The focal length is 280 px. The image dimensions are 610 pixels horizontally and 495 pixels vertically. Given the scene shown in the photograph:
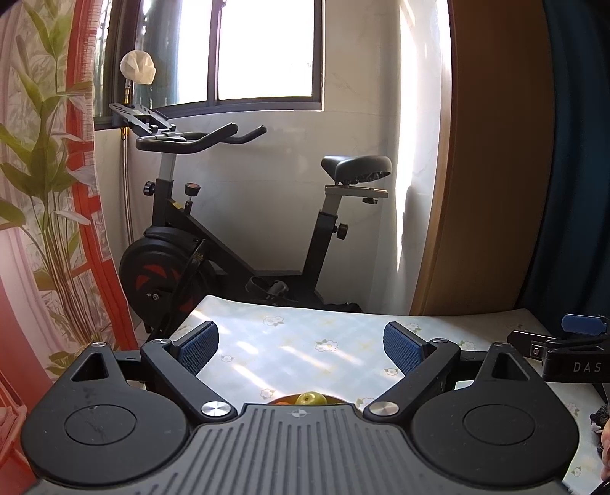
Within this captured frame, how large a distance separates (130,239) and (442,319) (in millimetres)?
1259

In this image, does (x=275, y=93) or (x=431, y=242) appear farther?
(x=275, y=93)

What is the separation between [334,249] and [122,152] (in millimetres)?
1079

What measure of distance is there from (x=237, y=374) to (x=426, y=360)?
44.4cm

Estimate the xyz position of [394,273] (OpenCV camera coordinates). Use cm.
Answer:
(32.2, 5.5, 93.3)

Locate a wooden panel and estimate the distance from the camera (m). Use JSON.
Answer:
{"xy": [492, 171], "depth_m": 0.490}

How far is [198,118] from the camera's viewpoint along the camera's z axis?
1034 mm

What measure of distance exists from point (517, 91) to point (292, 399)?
0.754 meters

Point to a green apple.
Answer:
(311,399)

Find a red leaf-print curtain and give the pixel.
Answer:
(46, 213)

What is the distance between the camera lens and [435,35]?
45.4 centimetres

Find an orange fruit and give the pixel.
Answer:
[281, 403]

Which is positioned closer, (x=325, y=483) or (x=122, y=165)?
(x=325, y=483)

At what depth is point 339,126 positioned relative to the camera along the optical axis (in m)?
1.016

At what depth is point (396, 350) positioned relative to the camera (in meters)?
0.119

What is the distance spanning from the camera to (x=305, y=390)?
0.435m

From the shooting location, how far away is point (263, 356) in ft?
1.656

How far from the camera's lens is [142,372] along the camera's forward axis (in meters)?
0.079

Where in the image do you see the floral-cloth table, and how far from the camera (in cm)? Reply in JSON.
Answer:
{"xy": [290, 343], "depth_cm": 54.2}

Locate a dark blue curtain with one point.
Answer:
(580, 152)

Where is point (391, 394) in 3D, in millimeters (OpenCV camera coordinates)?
(24, 35, 65)

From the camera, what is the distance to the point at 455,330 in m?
0.562

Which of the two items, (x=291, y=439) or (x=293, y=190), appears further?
(x=293, y=190)
